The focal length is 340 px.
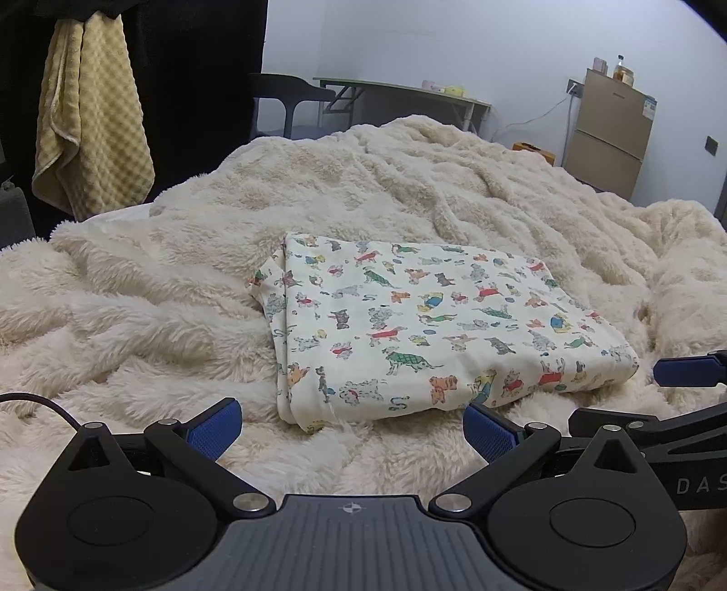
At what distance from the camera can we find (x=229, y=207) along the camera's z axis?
47.7cm

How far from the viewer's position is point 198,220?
368 mm

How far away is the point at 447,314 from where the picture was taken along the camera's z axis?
0.863 ft

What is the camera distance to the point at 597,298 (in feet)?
1.077

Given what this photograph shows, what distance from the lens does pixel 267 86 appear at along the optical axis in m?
1.072

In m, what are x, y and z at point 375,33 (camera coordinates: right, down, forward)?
(0.139, -1.870, 1.616)

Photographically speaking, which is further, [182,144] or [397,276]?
[182,144]

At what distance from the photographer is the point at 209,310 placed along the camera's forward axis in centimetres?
25.3

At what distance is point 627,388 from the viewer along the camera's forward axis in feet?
0.693

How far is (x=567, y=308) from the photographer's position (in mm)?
273

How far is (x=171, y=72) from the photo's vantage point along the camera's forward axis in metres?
1.085

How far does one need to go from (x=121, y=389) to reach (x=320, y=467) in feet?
0.504

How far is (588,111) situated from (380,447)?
164.6cm

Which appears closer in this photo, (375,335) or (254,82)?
(375,335)

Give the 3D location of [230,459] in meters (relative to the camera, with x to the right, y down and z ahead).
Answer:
(-0.073, 0.080, 0.179)

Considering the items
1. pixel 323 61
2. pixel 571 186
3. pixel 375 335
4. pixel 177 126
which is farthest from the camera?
pixel 323 61

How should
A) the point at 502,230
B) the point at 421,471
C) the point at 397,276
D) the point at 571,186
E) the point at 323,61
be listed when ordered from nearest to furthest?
1. the point at 421,471
2. the point at 397,276
3. the point at 502,230
4. the point at 571,186
5. the point at 323,61

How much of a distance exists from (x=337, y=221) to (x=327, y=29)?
2.329 meters

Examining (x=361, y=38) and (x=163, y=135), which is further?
(x=361, y=38)

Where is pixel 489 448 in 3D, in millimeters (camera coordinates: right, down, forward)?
(50, 47, 113)

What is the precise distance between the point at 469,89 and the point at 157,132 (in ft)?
5.545

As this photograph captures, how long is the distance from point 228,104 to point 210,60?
28.9 centimetres

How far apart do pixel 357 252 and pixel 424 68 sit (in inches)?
78.54
